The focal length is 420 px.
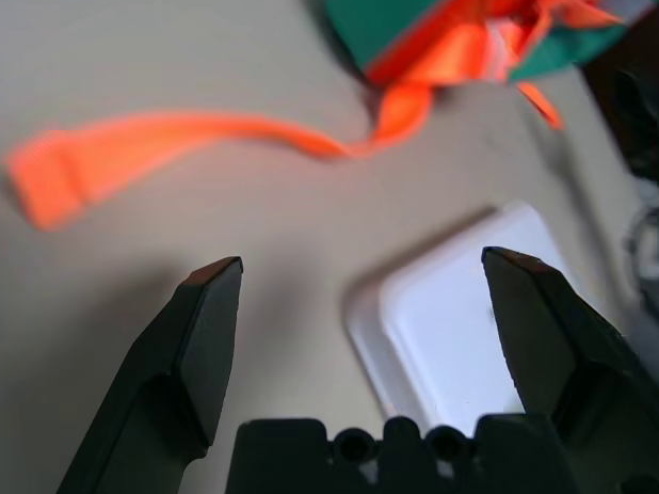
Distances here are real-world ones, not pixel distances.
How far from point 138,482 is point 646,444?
0.261 ft

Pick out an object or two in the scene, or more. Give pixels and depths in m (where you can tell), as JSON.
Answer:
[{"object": "backpack", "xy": [461, 31], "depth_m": 0.217}, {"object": "case", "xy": [471, 336]}]

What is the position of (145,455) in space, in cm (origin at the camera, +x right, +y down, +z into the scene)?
(-3.2, 3.6, 7.2)

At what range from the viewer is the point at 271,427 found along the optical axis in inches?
2.44

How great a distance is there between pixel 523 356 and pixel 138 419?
79 mm

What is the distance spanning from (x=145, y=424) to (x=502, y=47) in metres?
0.231

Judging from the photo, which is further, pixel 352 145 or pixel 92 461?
pixel 352 145

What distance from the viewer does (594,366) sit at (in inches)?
2.77

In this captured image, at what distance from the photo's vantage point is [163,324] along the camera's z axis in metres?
0.088

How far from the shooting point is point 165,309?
0.302ft

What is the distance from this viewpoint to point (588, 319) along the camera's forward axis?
8.0 cm

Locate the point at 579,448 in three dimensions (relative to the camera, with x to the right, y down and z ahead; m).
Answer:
(0.046, 0.037, 0.075)

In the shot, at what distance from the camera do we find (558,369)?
0.079m

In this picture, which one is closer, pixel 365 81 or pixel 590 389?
pixel 590 389

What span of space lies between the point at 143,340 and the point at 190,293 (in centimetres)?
1.6

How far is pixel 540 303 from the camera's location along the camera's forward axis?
0.288 feet

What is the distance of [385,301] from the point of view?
0.182 m

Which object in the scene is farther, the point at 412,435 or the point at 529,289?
the point at 529,289
